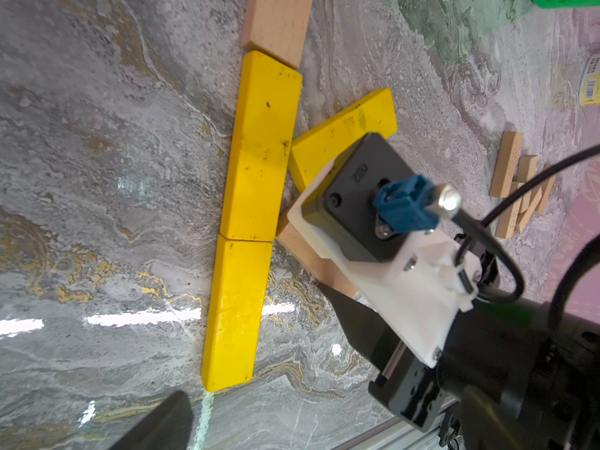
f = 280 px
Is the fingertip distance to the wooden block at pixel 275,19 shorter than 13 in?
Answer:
Yes
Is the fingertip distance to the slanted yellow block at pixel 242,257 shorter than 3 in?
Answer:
No
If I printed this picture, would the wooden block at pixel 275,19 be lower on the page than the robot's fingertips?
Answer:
No
